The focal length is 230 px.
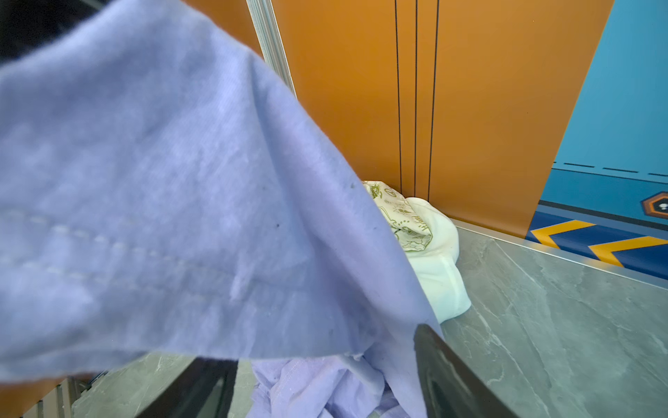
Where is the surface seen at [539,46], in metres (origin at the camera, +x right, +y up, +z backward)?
(0.305, 0.208, -0.335)

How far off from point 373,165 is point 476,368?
0.459 meters

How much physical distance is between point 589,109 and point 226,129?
0.501 metres

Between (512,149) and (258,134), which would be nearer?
(258,134)

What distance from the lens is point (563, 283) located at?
0.396 metres

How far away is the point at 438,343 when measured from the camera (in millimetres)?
79

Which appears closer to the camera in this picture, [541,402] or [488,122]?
[541,402]

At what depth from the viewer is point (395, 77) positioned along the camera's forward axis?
484 mm

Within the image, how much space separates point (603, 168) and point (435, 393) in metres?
0.497

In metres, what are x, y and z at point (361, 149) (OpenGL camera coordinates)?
(0.097, 0.137, -0.649)

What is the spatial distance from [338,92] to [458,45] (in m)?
0.280

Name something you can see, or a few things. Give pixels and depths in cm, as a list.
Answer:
- plain white cloth (437, 275): 37.8 cm

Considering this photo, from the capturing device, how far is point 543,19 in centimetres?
31.9

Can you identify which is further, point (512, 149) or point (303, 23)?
point (303, 23)

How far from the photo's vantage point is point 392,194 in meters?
0.522

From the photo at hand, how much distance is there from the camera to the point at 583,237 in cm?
42.8

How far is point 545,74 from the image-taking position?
13.63 inches

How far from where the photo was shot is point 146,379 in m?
0.433
